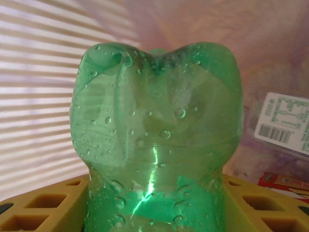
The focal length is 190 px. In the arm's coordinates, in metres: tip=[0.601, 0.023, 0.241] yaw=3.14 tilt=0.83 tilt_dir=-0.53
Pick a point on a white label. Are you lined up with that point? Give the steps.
White label: at (282, 123)
Where the gripper would land, going straight down: (259, 135)
Error right in the image ≈ 0.022 m
Error up in the image ≈ 0.015 m
Image right, in the arm's axes = (cos(yaw), sin(yaw)) = (cos(3.14), sin(3.14)) = (-1.000, 0.002)
Image up, in the arm's axes = (-sin(yaw), cos(yaw)) = (-0.002, -1.000)
Move = error right × image right + error up × image up = 0.022 × (-1.000, 0.002) + 0.015 × (-0.002, -1.000) = (-0.022, -0.015) m
Target = tip + move = (0.601, 0.023) + (-0.022, -0.015) = (0.579, 0.008) m
Distance to move = √((-0.022)² + (-0.015)²) = 0.027 m
Lined up (within 0.02 m)? 0.027 ≥ 0.02, so no
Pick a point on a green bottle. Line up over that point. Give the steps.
Green bottle: at (156, 140)
Where the gripper would land, going straight down: (259, 135)
Error right in the image ≈ 0.018 m (as if seen from straight overhead; perspective puts the point's pixel left of the landing spot)
Error up in the image ≈ 0.027 m (as if seen from straight overhead; perspective puts the point's pixel below the landing spot)
Image right, in the arm's axes = (cos(yaw), sin(yaw)) = (cos(3.14), sin(3.14)) = (-1.000, 0.002)
Image up, in the arm's axes = (-sin(yaw), cos(yaw)) = (-0.002, -1.000)
Move = error right × image right + error up × image up = 0.018 × (-1.000, 0.002) + 0.027 × (-0.002, -1.000) = (-0.018, -0.027) m
Target = tip + move = (0.601, 0.023) + (-0.018, -0.027) = (0.583, -0.004) m
Distance to move = √((-0.018)² + (-0.027)²) = 0.032 m
Lined up before moving (within 0.02 m)? 0.032 ≥ 0.02, so no
